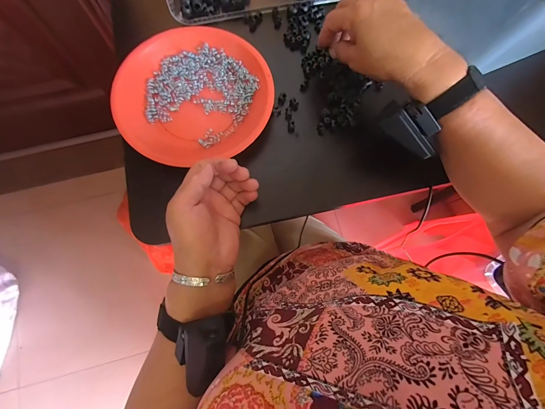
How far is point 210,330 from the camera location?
226 millimetres

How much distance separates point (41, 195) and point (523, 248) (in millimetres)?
1516

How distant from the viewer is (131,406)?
27.5 centimetres

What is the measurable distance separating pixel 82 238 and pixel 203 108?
4.249 feet

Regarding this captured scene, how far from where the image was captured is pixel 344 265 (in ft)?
1.013

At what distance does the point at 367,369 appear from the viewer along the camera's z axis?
0.179m

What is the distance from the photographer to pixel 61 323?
1175mm

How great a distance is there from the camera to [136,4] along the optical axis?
53.5cm

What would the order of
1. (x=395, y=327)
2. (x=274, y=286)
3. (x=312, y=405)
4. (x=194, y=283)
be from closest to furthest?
(x=312, y=405)
(x=395, y=327)
(x=194, y=283)
(x=274, y=286)

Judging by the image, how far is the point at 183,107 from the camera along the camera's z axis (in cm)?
36.6

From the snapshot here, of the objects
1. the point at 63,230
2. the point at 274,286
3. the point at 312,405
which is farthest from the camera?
the point at 63,230

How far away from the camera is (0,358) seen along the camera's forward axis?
94.1cm

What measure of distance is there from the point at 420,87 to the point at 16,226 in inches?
59.22

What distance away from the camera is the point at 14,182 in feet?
3.667

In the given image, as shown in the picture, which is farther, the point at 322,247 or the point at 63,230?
the point at 63,230

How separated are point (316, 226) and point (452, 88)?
322mm

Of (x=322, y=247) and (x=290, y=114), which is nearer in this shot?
(x=290, y=114)

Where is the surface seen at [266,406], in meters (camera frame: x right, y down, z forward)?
(-0.004, 0.131, 0.182)

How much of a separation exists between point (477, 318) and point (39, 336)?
1.429m

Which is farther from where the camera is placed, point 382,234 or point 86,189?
point 86,189

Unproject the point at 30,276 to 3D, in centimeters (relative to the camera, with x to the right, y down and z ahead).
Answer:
(-95.8, 28.5, 110.9)

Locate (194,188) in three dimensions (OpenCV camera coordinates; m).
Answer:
(-0.074, -0.015, 0.267)

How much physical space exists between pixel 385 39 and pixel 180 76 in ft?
0.830
